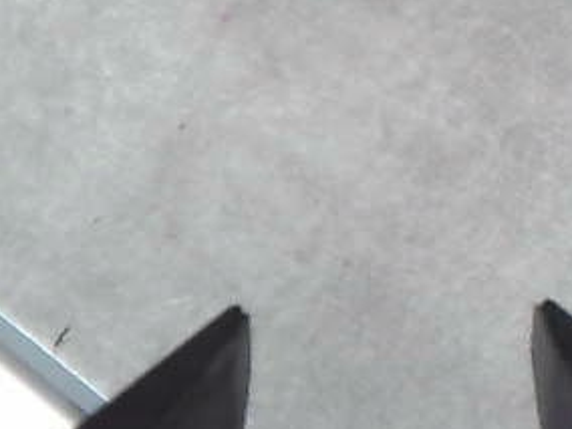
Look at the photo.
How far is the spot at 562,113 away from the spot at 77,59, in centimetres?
~21.8cm
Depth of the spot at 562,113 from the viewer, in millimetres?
Roughly 301mm.
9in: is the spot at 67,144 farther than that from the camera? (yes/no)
Yes.
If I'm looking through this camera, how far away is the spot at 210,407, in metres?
The spot at 210,407 sits about 0.106m away.
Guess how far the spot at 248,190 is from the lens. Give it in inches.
Maybe 13.7in.
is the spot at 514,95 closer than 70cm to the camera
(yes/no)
Yes.
